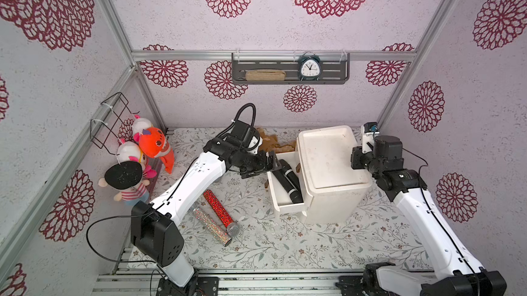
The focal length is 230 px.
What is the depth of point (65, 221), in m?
0.654
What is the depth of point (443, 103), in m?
0.848
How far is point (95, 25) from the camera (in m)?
0.763
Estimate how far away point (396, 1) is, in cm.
81.3
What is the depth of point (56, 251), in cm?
62.8
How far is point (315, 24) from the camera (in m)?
0.874
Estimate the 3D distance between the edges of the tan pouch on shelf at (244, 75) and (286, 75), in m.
0.166
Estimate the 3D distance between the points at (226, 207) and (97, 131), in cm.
53.3
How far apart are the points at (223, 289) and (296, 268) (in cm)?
26.0
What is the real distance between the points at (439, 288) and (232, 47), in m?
0.962
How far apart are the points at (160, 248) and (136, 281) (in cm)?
49.5
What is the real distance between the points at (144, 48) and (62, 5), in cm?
30.7
